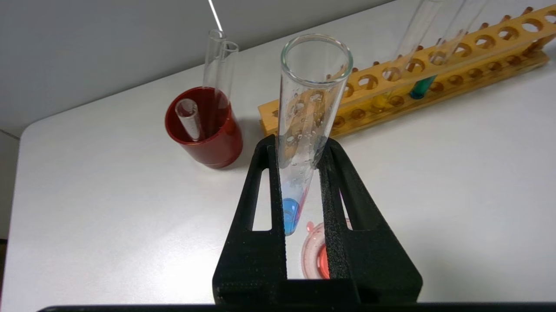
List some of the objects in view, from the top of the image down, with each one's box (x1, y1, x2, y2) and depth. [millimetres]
- wooden test tube rack: [258, 4, 556, 137], 322 mm
- red cup: [165, 87, 243, 169], 347 mm

